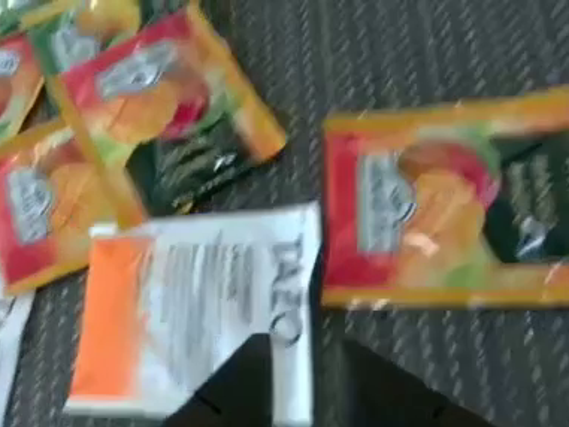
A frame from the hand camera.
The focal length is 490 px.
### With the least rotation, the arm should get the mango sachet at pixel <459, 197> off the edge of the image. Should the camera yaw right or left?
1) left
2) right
1

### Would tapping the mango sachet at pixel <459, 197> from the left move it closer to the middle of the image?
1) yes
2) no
2

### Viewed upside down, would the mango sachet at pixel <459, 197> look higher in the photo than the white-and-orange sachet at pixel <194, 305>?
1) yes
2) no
2

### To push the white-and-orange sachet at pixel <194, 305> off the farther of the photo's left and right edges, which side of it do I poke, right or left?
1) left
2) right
1

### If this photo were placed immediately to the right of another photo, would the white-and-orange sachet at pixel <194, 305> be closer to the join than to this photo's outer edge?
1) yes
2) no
1

